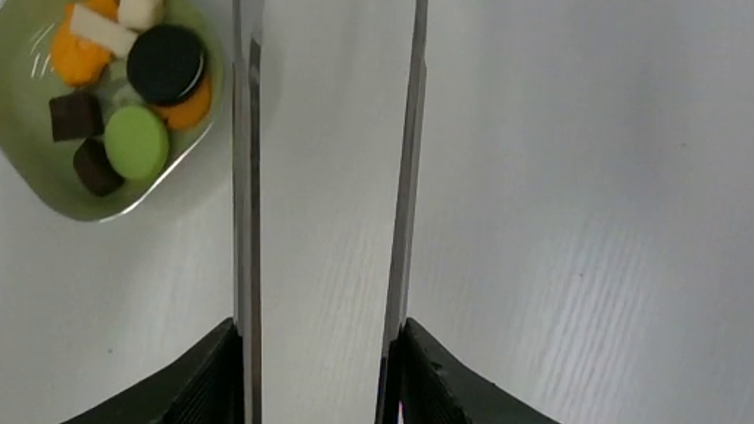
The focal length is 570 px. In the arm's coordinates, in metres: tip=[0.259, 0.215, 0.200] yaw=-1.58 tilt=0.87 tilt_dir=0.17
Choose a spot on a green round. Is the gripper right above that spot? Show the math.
Green round: at (135, 132)
Spot straight below the gripper: (388, 277)
Offset right in the picture ~ -0.147 m
Offset up in the picture ~ 0.085 m
Picture right, in the arm's axes = (cos(yaw), sin(yaw)) = (cos(-1.58), sin(-1.58)) = (-0.009, -1.000)
Picture up, in the arm's axes = (-sin(yaw), cos(yaw)) = (1.000, -0.009)
Move = offset right * picture right + offset up * picture up = -0.147 * (-0.009, -1.000) + 0.085 * (1.000, -0.009) = (0.086, 0.146) m
Goal = tip + move = (0.259, 0.215) + (0.086, 0.146) = (0.345, 0.361) m
Distance to move = sqrt(0.086**2 + 0.146**2) = 0.169 m
Lined up (within 0.02 m)? 0.169 >= 0.02, so no
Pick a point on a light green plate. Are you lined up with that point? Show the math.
Light green plate: at (15, 82)
Spot straight below the gripper: (388, 277)
Offset right in the picture ~ -0.230 m
Offset up in the picture ~ 0.118 m
Picture right, in the arm's axes = (cos(yaw), sin(yaw)) = (cos(-1.58), sin(-1.58)) = (-0.009, -1.000)
Picture up, in the arm's axes = (-sin(yaw), cos(yaw)) = (1.000, -0.009)
Move = offset right * picture right + offset up * picture up = -0.230 * (-0.009, -1.000) + 0.118 * (1.000, -0.009) = (0.120, 0.229) m
Goal = tip + move = (0.259, 0.215) + (0.120, 0.229) = (0.379, 0.444) m
Distance to move = sqrt(0.120**2 + 0.229**2) = 0.259 m
Lined up (within 0.02 m)? 0.259 >= 0.02, so no
